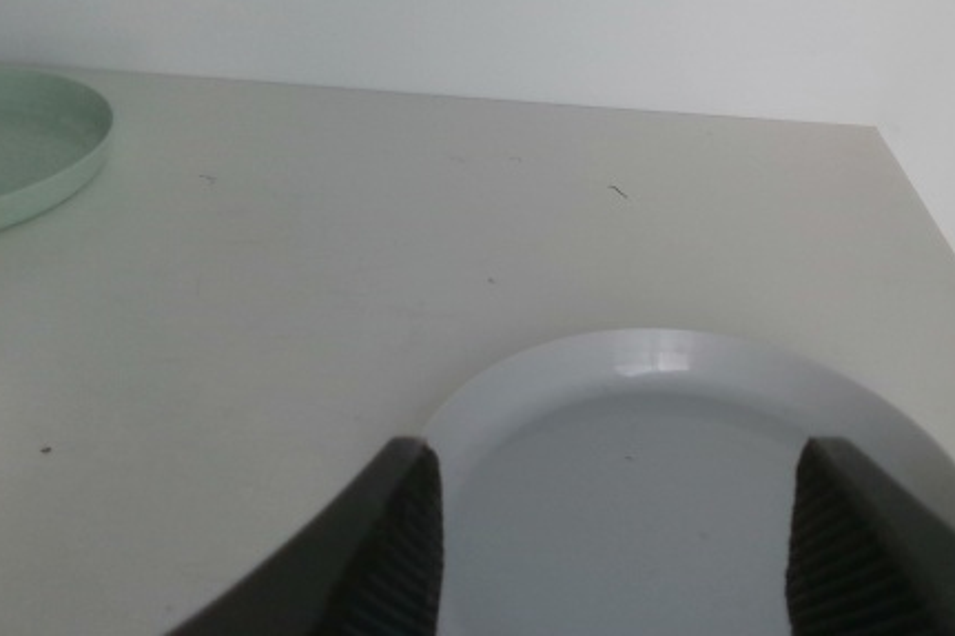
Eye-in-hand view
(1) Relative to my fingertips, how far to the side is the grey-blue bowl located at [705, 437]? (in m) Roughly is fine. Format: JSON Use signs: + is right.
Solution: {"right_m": 0.04}
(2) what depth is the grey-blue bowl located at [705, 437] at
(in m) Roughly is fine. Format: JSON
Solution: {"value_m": 0.37}
